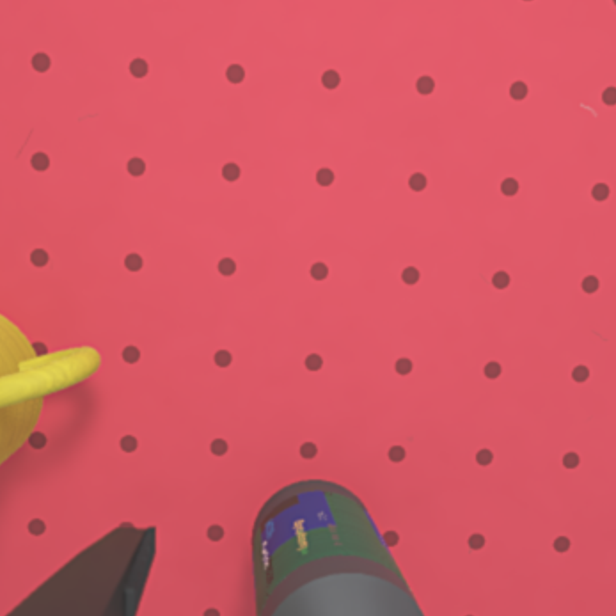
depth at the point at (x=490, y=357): 291 millimeters
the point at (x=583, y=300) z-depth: 294 millimeters
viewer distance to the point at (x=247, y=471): 281 millimeters
